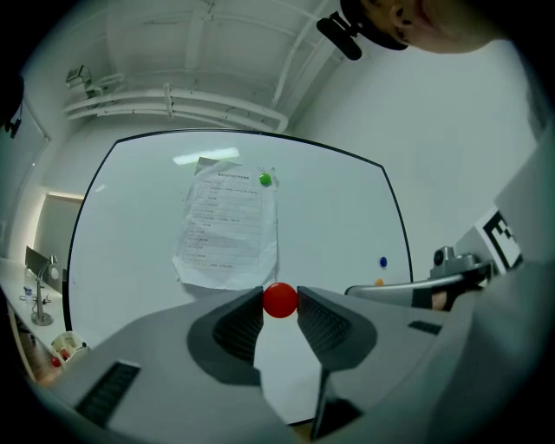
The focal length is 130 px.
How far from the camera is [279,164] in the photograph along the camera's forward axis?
35.3 cm

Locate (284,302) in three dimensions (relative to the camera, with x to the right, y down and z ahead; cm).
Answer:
(0.6, 7.2, 10.8)

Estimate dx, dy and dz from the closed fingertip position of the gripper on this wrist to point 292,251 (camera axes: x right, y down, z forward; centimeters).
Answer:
(2.4, 0.8, 17.0)

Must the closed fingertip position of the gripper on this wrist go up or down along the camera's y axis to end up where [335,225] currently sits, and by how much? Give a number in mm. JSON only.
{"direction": "up", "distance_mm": 45}

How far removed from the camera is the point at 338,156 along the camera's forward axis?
1.407 ft

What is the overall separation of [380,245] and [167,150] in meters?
0.71

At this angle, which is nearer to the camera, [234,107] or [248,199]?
[248,199]

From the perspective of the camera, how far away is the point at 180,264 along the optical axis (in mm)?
217

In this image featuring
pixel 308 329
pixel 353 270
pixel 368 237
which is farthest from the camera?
pixel 368 237

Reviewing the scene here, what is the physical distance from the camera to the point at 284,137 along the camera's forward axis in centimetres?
40.2

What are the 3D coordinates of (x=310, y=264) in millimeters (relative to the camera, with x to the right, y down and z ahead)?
(72, 93, 277)

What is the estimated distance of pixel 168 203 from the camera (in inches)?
9.89

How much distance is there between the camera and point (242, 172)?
0.32 metres

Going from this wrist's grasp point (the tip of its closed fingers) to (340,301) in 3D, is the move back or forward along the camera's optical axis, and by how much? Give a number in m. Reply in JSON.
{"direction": "back", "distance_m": 0.038}

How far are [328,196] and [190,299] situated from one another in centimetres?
40.8

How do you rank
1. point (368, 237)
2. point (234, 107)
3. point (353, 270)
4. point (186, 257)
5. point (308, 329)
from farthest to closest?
1. point (234, 107)
2. point (368, 237)
3. point (353, 270)
4. point (186, 257)
5. point (308, 329)

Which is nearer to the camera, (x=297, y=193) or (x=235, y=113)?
(x=297, y=193)

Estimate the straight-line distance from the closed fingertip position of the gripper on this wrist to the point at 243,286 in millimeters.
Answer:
156

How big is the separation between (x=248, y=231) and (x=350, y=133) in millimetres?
1192

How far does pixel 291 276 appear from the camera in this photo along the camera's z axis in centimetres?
26.1

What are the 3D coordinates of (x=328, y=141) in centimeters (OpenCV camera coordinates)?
(49.8, -80.8, 113.6)

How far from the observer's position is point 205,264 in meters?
0.23

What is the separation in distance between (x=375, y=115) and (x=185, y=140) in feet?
3.89

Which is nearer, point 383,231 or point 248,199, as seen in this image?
point 248,199

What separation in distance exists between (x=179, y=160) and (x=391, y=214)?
0.71 metres

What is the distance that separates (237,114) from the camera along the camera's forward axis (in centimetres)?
130.0

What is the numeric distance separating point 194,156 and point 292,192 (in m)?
0.29
